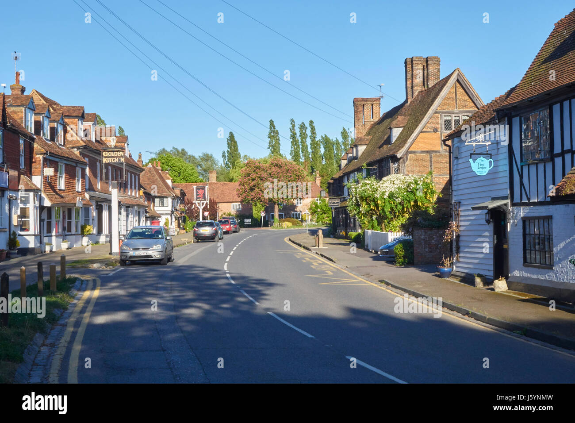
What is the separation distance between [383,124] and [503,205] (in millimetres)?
30354

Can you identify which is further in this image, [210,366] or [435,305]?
[435,305]

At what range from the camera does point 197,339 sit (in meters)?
8.78

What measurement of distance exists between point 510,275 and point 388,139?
24123 millimetres

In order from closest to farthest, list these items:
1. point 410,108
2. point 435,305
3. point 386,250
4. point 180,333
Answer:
point 180,333 < point 435,305 < point 386,250 < point 410,108

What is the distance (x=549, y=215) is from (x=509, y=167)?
2145 millimetres

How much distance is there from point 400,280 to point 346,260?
25.1ft

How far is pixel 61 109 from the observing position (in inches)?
1476

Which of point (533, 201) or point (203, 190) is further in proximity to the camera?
point (203, 190)

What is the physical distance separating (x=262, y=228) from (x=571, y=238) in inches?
2672

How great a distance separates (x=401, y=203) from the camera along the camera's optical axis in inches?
1101

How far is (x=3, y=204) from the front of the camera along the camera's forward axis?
25922 mm

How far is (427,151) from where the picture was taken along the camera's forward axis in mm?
33219

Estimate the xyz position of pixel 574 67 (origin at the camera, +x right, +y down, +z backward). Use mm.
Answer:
(7060, -3527, -12633)

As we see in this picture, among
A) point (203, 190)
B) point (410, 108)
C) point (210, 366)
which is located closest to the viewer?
point (210, 366)

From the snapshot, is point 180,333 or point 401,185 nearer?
point 180,333

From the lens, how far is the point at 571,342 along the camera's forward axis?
8.45 m

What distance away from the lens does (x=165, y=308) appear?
11.8 meters

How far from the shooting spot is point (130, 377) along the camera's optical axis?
21.5ft

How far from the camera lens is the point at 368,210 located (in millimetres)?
28984

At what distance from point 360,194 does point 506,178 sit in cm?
1422

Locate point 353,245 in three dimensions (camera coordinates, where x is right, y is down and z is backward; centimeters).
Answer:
(411, 210, -3195)

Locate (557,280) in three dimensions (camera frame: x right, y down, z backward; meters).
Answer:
(6.70, 1.71, -12.73)
